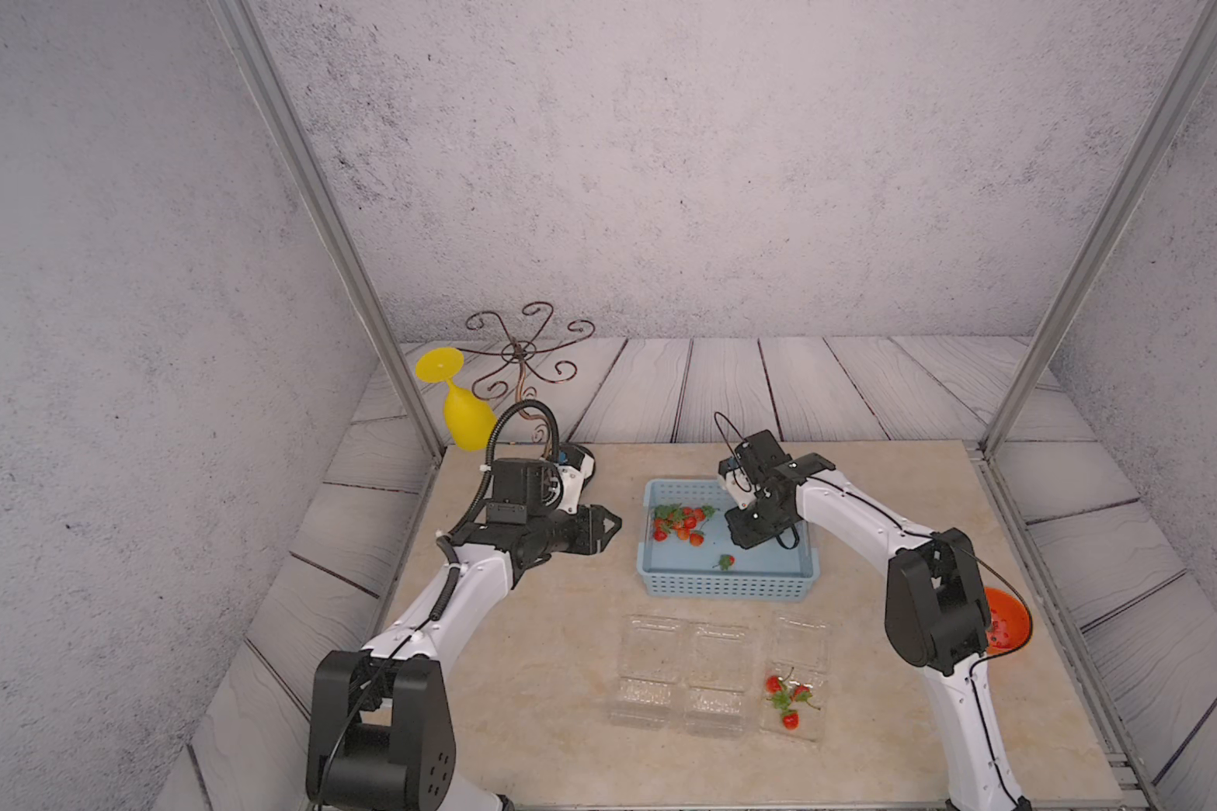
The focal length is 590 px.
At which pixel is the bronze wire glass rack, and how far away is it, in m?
(522, 353), 0.939 m
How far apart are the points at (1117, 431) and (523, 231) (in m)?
0.989
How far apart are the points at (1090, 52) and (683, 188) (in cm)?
55.2
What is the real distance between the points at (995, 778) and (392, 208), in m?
1.109
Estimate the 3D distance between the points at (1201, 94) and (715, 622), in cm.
98.1
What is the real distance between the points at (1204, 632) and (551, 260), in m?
1.083
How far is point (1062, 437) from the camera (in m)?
1.044
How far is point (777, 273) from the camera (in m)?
0.987
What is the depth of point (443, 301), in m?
1.024
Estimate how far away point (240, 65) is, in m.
0.734
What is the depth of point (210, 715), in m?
0.675
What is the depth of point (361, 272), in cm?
95.8
